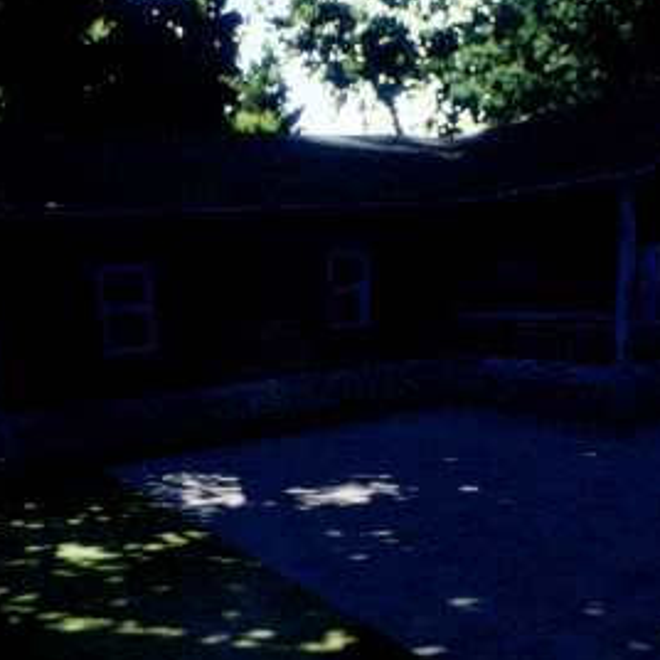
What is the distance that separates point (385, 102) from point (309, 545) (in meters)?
54.3

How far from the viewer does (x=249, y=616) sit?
23.9 feet

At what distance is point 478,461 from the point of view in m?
13.0

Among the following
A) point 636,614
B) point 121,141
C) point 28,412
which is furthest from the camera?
point 121,141

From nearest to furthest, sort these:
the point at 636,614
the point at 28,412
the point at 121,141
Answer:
1. the point at 636,614
2. the point at 28,412
3. the point at 121,141

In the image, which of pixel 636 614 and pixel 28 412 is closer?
pixel 636 614

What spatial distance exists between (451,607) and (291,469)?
6.05 m

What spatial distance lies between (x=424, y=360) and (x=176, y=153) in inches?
285

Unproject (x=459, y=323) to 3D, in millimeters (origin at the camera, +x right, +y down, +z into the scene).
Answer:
(2852, 19, 18359)

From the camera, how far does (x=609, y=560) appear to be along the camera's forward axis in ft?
27.7

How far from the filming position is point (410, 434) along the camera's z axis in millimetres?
15417

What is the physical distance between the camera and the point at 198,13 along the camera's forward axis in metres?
60.0

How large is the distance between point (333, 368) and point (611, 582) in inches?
395

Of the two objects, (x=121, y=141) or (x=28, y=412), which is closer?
(x=28, y=412)

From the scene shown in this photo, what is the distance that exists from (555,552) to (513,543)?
525 millimetres

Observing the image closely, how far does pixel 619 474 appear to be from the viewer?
11880 mm

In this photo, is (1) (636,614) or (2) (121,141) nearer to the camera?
(1) (636,614)

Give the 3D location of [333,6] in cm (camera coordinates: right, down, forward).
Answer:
(-6, -2143, 5953)

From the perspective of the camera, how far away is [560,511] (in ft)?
33.6

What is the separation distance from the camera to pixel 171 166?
665 inches

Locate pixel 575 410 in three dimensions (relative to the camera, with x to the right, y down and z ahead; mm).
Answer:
(5097, 1813, 17012)

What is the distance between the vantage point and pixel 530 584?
7855mm

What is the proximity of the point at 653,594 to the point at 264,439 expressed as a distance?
9276 millimetres
